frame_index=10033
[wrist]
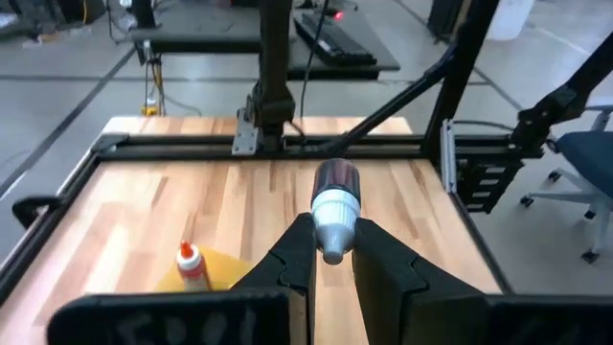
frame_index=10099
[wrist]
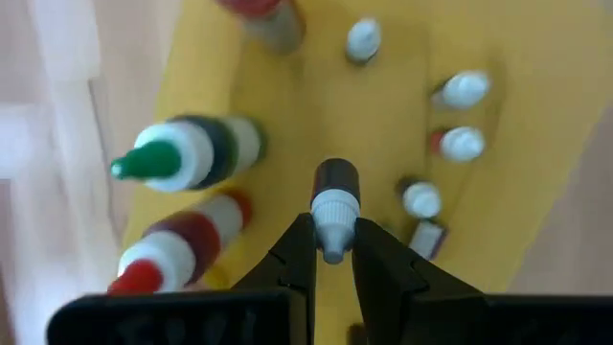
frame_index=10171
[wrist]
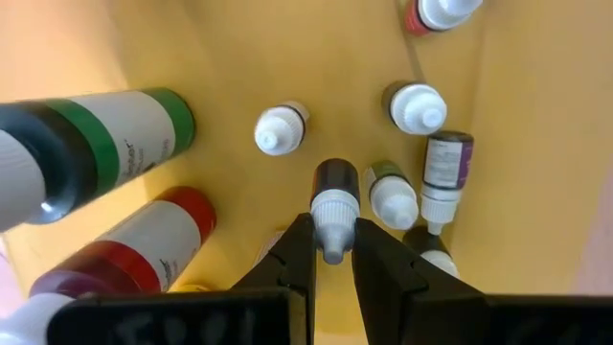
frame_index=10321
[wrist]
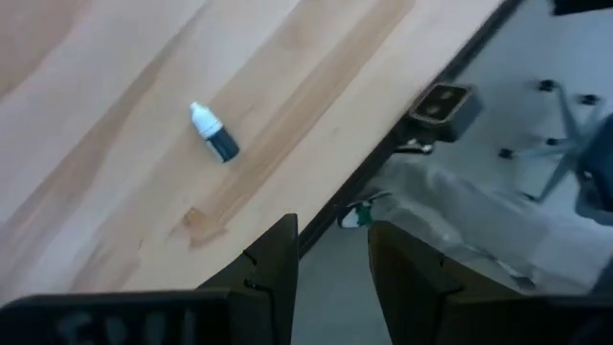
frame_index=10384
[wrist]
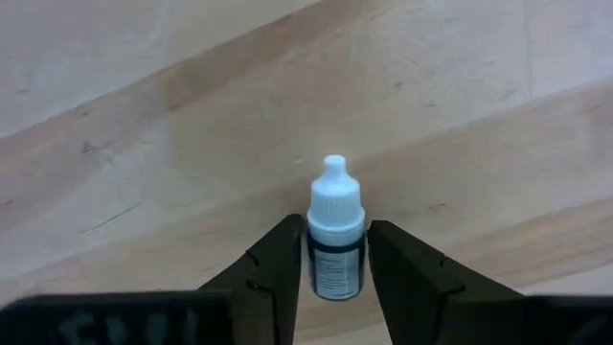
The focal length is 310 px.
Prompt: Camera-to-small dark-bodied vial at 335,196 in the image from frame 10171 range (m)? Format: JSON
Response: {"estimate_m": 0.104}

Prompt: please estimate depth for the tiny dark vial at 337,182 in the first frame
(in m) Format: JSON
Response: {"estimate_m": 0.113}

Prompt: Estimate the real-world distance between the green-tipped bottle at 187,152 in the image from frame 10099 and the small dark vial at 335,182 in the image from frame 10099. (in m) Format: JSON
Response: {"estimate_m": 0.057}

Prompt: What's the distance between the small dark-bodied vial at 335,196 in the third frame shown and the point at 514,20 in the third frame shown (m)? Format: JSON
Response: {"estimate_m": 0.109}

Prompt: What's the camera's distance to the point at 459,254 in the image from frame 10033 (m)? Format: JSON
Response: {"estimate_m": 0.523}

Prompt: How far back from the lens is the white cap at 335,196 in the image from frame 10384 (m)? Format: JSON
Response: {"estimate_m": 0.090}

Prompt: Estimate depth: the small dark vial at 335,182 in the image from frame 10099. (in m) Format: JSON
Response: {"estimate_m": 0.113}

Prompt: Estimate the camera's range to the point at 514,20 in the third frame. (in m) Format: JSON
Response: {"estimate_m": 0.129}

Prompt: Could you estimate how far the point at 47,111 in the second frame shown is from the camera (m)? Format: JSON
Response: {"estimate_m": 0.225}

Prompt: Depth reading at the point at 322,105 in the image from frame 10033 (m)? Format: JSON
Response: {"estimate_m": 2.467}

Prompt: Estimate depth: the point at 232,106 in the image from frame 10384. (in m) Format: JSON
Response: {"estimate_m": 0.094}

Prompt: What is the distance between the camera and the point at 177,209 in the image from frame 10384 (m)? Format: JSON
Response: {"estimate_m": 0.111}

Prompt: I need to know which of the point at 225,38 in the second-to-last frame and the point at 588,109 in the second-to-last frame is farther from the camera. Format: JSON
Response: {"estimate": "point at 588,109 in the second-to-last frame"}

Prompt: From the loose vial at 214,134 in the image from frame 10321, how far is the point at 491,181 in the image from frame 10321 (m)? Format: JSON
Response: {"estimate_m": 1.773}

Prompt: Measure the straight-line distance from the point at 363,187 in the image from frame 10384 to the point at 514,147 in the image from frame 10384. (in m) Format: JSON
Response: {"estimate_m": 0.051}

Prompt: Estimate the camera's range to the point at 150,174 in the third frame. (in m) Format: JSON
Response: {"estimate_m": 0.168}

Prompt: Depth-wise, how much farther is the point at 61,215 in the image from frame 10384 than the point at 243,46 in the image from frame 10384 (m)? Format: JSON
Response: {"estimate_m": 0.026}

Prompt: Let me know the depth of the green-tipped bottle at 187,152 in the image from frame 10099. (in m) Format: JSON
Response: {"estimate_m": 0.117}

